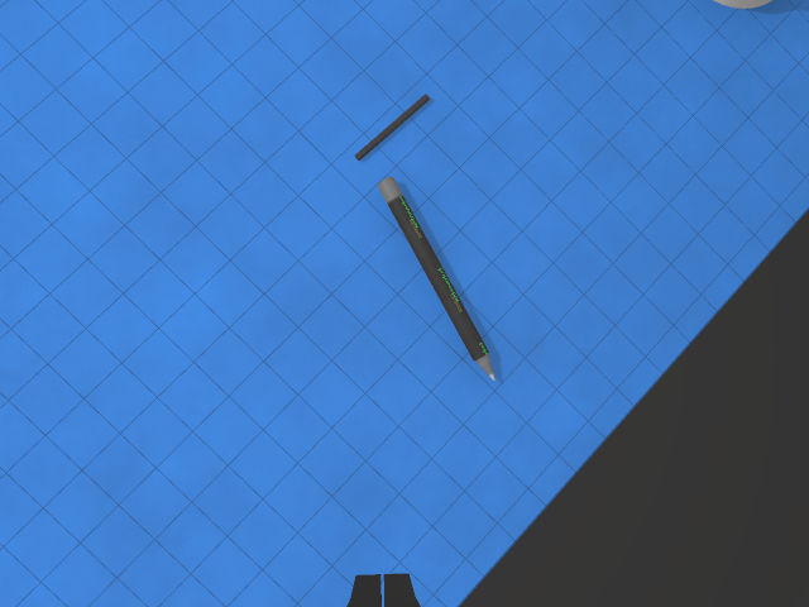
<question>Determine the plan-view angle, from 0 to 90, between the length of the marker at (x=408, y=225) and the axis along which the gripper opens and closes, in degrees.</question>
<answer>62</answer>
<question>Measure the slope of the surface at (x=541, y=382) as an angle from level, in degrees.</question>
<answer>0</answer>
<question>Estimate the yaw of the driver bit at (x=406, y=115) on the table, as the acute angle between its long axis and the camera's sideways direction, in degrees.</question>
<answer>43</answer>
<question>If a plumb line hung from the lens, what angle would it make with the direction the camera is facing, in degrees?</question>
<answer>8</answer>
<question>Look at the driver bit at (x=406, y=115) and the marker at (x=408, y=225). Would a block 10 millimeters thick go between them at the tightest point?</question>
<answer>yep</answer>
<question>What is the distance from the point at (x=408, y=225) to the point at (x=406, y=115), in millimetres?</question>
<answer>72</answer>
